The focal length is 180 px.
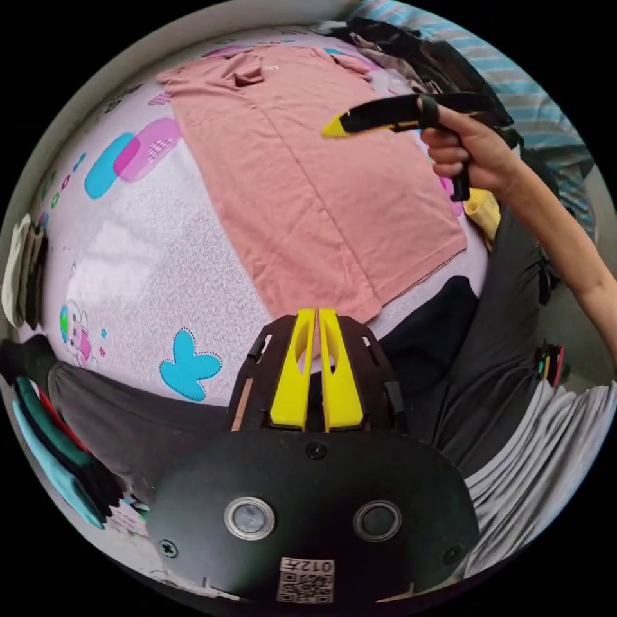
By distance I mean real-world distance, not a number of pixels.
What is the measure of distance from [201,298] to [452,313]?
417 millimetres

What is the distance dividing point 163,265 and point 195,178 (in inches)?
5.05

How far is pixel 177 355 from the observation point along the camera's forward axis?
0.657 feet

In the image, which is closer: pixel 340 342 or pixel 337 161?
pixel 340 342

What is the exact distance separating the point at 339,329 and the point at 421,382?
26.7 centimetres

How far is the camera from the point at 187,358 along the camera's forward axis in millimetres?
204

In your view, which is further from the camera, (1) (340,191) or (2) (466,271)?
(2) (466,271)

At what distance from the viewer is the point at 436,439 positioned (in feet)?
0.62

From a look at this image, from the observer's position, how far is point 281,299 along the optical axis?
226 mm

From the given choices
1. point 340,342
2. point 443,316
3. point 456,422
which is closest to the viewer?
point 340,342

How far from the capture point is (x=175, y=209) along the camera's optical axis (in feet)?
0.58

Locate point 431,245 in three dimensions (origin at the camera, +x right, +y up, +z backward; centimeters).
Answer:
(22.1, 12.5, -28.0)

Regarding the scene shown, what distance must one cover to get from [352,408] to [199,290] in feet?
0.72

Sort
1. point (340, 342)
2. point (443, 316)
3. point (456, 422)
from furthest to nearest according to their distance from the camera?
point (443, 316)
point (456, 422)
point (340, 342)

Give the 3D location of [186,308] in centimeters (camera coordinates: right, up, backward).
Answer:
(-16.2, 0.6, -19.8)

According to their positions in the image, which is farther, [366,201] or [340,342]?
[366,201]

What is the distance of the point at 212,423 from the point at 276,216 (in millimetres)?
299

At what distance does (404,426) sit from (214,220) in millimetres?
267

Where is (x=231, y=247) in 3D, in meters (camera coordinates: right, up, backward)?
(-0.102, 0.081, -0.203)

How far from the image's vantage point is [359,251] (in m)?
0.24

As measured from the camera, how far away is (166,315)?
192 mm

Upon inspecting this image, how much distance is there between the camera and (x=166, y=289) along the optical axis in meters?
0.19

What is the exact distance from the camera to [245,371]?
7.8cm
